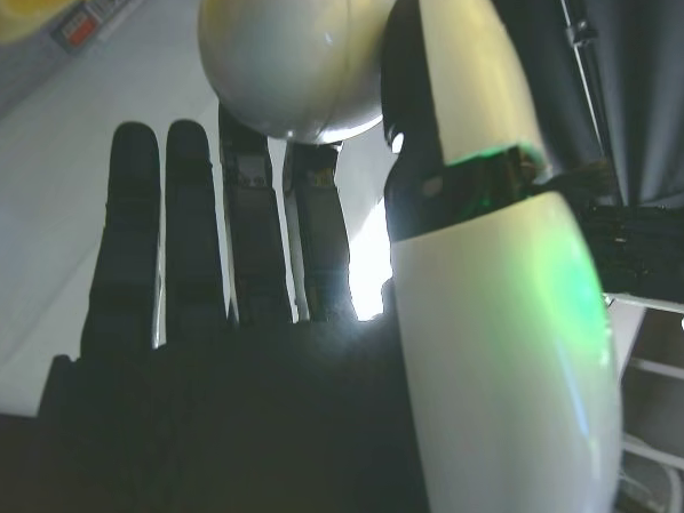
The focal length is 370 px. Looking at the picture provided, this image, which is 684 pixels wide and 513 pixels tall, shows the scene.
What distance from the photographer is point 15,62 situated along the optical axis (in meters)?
0.166

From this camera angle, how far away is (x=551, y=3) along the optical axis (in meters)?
0.583

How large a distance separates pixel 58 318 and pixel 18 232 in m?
0.064

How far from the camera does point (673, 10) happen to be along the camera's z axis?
532mm

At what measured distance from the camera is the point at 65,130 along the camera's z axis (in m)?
0.252

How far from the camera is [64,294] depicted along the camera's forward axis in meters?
0.251

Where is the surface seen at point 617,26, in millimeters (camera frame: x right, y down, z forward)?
(436, -366, 573)

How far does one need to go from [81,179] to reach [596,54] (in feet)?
2.498

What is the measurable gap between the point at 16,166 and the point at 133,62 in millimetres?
114

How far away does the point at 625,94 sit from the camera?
24.82 inches

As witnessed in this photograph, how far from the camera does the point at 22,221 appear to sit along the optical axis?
0.237 m

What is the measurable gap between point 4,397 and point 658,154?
0.988 metres

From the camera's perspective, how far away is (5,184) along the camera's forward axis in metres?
0.232

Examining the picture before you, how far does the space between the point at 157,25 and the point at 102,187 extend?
0.135 metres

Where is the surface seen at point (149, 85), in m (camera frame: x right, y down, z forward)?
(-0.150, -0.134, 0.283)

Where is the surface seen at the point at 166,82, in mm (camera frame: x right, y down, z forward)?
(-140, -139, 290)

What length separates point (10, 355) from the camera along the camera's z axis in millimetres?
231

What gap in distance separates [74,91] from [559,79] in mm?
727
